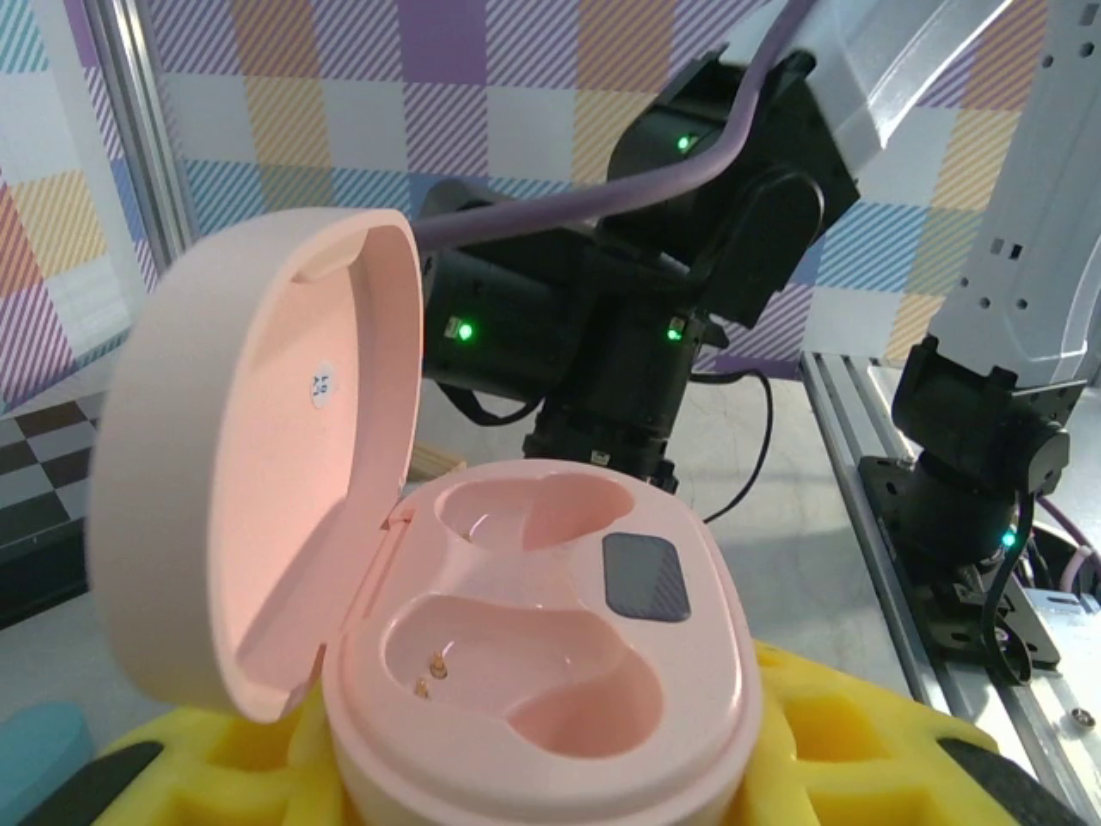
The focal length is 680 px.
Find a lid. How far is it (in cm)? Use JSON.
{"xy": [262, 585], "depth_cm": 8.6}
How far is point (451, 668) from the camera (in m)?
0.075
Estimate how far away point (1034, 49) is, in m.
0.575
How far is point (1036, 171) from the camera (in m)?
0.331
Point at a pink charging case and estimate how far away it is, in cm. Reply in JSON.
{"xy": [522, 635], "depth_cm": 7.8}
